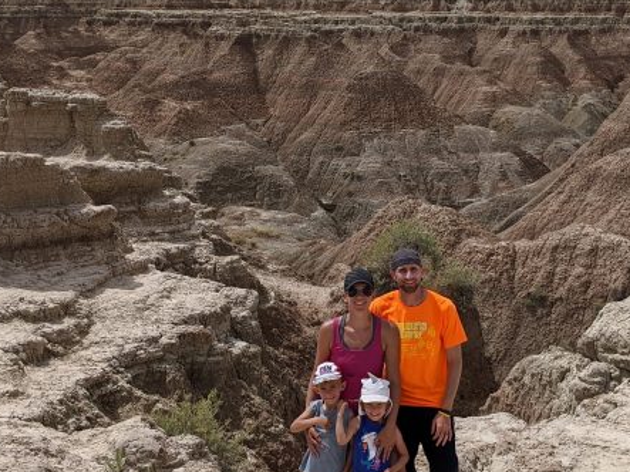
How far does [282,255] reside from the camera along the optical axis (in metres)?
36.2

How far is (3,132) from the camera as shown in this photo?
69.8 ft

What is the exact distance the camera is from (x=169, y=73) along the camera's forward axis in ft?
217

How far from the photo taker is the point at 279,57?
216ft

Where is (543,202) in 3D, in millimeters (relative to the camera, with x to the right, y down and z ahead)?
(6705, -980, 33355)

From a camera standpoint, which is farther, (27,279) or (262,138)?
(262,138)

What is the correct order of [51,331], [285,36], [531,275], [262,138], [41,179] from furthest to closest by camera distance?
1. [285,36]
2. [262,138]
3. [531,275]
4. [41,179]
5. [51,331]

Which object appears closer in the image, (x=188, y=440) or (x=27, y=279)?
(x=188, y=440)

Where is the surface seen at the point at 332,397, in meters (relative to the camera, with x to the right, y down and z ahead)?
(0.12, 1.06, 7.69)

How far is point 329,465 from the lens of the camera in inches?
309

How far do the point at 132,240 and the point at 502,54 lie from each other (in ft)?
190

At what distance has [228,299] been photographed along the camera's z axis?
1735cm

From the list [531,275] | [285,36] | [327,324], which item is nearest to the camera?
[327,324]

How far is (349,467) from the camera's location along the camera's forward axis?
309 inches

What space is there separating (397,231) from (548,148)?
3134 centimetres

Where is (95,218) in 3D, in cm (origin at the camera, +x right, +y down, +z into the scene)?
(-333, -28, 1770)

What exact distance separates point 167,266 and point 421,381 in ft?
39.5

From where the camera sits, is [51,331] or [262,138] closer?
[51,331]

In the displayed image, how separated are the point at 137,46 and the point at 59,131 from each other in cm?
5341

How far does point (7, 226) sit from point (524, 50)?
201ft

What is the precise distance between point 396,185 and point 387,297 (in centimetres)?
4064

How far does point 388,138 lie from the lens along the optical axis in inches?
2060

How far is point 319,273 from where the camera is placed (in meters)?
32.4
